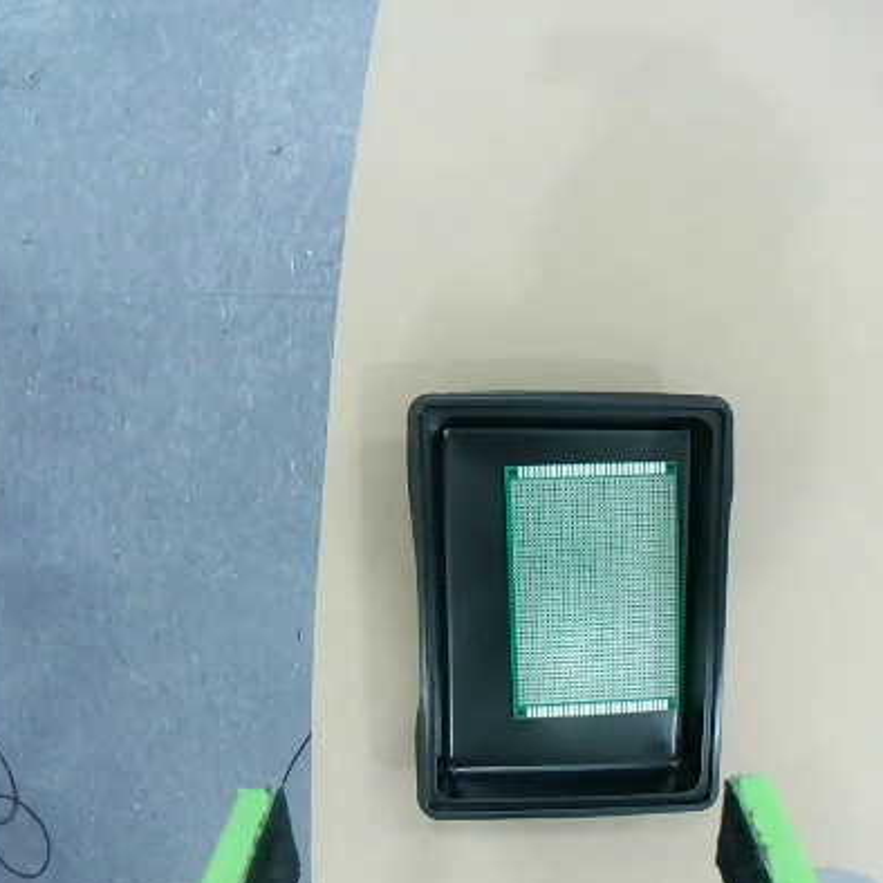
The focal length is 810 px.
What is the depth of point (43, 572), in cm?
122.7
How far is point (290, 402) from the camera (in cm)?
120.3
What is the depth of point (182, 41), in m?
1.108
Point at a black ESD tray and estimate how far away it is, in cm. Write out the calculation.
Position in the image: (489, 763)
Edge pixels: (570, 395), (570, 814)
Span in pixels = 814 - 395 = 419 px
True span ≈ 18.7 cm
Depth = focal length * true span / span in pixels = 810 * 18.7 / 419 = 36.2 cm
